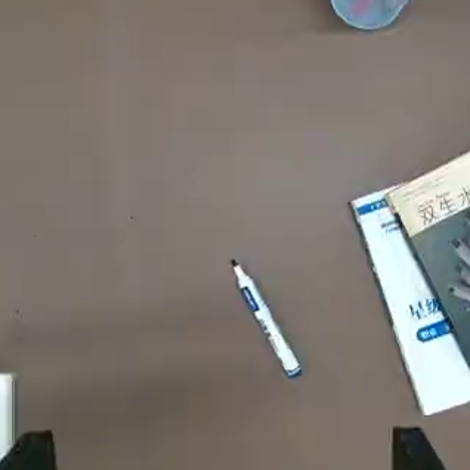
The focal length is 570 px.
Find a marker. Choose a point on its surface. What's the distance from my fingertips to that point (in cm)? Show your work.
Where the fingertips would meet: pixel (229, 432), depth ≈ 15.6 cm
Marker: pixel (256, 303), depth ≈ 59.4 cm
Forward = object depth − fingertip depth = 59.4 − 15.6 = 43.8 cm
Right of the fingertips ≈ 0.4 cm
Down from the fingertips ≈ 2.0 cm
Straight-line distance = √(forward² + right² + down²) = √(43.8² + 0.4² + 2.0²) = 43.8 cm
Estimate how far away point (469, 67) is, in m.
0.619
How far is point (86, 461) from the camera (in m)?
0.597
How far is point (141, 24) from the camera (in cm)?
60.9
